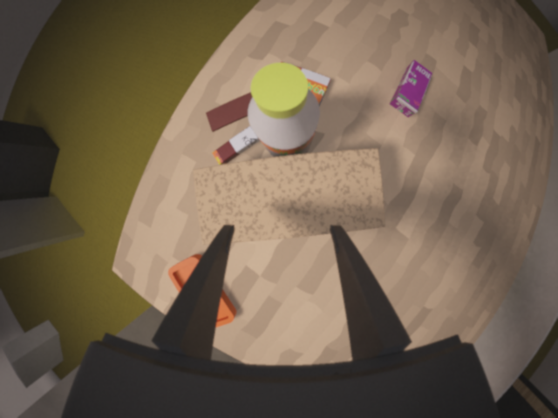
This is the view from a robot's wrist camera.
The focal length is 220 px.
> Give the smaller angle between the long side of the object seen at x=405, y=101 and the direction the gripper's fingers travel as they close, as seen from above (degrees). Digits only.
60
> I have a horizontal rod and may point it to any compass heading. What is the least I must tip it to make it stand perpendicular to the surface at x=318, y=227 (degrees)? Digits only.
90
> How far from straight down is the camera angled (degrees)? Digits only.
7
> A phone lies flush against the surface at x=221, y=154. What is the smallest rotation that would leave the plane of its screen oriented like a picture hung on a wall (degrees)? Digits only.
89
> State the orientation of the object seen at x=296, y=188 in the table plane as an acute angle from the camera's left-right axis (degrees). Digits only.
6
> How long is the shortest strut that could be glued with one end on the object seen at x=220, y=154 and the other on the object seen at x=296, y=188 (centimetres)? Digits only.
1
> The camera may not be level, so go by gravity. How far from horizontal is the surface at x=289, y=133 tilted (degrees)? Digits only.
65
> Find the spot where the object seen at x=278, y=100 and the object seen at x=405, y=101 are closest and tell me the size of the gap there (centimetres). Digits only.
11
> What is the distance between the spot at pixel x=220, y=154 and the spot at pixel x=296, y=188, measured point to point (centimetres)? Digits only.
11
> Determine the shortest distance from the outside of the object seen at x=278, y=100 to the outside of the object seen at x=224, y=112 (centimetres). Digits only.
2
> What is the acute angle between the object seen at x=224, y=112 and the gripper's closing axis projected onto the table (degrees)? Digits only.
21
